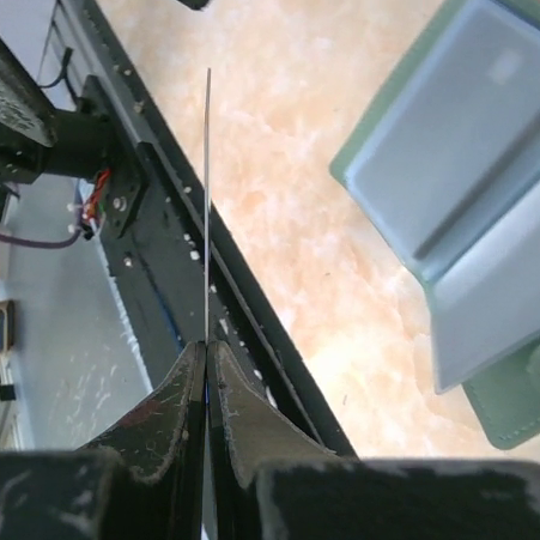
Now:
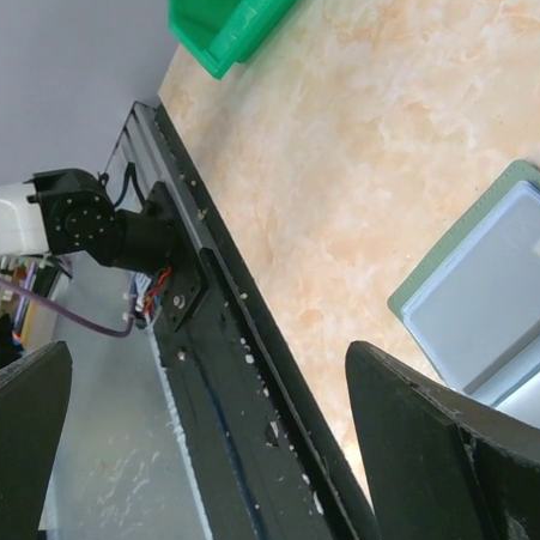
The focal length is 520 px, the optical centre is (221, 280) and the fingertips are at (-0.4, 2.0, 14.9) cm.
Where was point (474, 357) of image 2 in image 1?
[423, 214]
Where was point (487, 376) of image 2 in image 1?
[441, 234]
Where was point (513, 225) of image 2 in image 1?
[465, 50]
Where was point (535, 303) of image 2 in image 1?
[492, 140]
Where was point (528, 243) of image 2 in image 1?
[483, 69]
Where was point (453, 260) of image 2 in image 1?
[398, 107]
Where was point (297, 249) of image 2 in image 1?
[234, 126]
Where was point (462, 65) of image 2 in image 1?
out of view
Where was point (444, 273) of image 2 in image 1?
[389, 123]
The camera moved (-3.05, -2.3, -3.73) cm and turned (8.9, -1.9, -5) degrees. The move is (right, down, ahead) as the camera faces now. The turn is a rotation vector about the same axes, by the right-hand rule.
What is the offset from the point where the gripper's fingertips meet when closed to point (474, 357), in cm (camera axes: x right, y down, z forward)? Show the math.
Match in image 1: (423, 214)
Lens distortion: small
With the camera's turn undone = (423, 214) rotated by (-8.9, 1.9, 5) degrees = (444, 313)
Disparity in y = 313 - 357 = -44 px
Pixels from centre = 313 - 280 = 33 px
Depth = (focal length * move down - pixels from centre * move ahead) / disparity = (520 * (-2.3) - 33 * (-3.73)) / (-44) = (-1196 - (-123.09)) / (-44) = -1072.91 / (-44) = 24.4 cm
Right of the camera = (x - centre x) * depth / focal length = (474 - 221) * 24.4 / 520 = 11.9 cm
Down from the camera = (y - centre y) * depth / focal length = (357 - 280) * 24.4 / 520 = 3.6 cm
From the fingertips = (right, down, depth) - fingertips = (11.9, 3.6, 24.4) - (-0.4, 2.0, 14.9) = (12.3, 1.6, 9.5) cm
If I closed now, would that point be between the fingertips? no
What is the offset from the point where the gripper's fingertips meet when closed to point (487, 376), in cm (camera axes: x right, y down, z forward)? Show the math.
Match in image 1: (441, 234)
Lens distortion: small
With the camera's turn undone = (441, 234) rotated by (-8.9, 1.9, 5) degrees = (462, 335)
Disparity in y = 335 - 376 = -41 px
Pixels from centre = 335 - 280 = 55 px
Depth = (focal length * move down - pixels from centre * move ahead) / disparity = (520 * (-2.3) - 55 * (-3.73)) / (-41) = (-1196 - (-205.15)) / (-41) = -990.85 / (-41) = 24.2 cm
Right of the camera ~ 12.5 cm
Down from the camera ~ 4.6 cm
From the fingertips = (right, down, depth) - fingertips = (12.5, 4.6, 24.2) - (-0.4, 2.0, 14.9) = (12.9, 2.6, 9.3) cm
If I closed now, would that point be between the fingertips? no
